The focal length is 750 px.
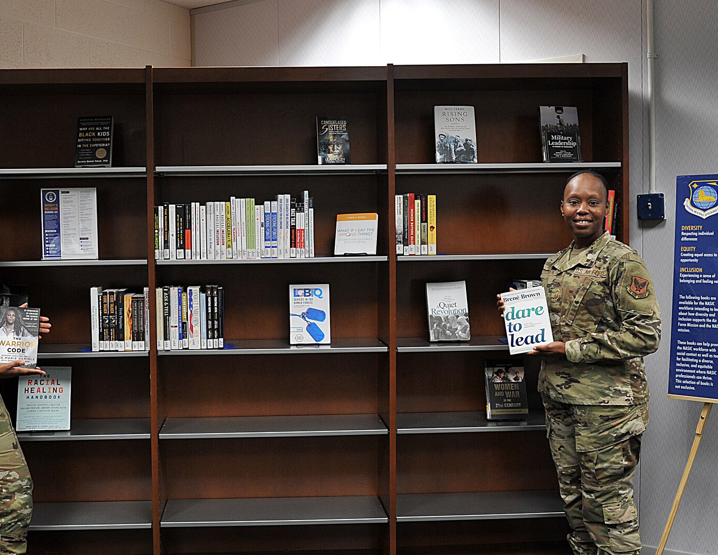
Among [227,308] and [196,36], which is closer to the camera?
[227,308]

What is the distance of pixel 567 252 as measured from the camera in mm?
3158

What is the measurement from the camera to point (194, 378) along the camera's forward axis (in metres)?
3.59

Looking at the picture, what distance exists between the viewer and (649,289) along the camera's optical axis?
2915mm

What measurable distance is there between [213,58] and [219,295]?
2.25 metres

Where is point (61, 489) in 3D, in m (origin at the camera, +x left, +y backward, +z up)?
(1.43, -3.56, -1.01)

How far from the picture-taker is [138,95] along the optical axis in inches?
137

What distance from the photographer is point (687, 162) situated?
355 cm

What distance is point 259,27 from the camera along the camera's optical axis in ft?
15.5

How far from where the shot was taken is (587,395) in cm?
296

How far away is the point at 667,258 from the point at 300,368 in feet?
6.00

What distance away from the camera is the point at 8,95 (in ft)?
11.3

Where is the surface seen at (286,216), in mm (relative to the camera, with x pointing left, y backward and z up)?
(326, -3336, 276)

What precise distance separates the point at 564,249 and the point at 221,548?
7.01 ft

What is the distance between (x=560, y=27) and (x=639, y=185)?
2.94 feet

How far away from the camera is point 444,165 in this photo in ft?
10.8

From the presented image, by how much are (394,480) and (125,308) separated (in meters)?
1.41

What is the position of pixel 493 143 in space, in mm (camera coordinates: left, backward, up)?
(-650, -3623, 650)

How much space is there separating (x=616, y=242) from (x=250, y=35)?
112 inches

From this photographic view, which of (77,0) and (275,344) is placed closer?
(275,344)
